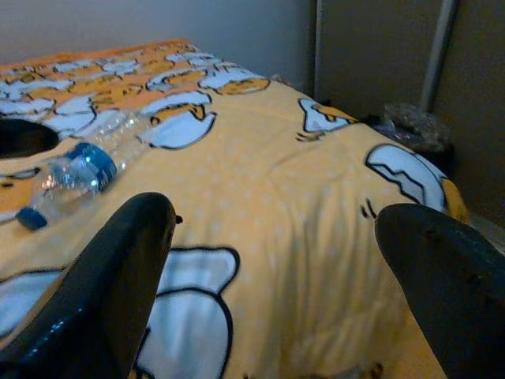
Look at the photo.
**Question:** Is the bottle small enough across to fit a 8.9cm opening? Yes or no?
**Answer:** yes

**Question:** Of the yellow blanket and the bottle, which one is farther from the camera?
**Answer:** the bottle

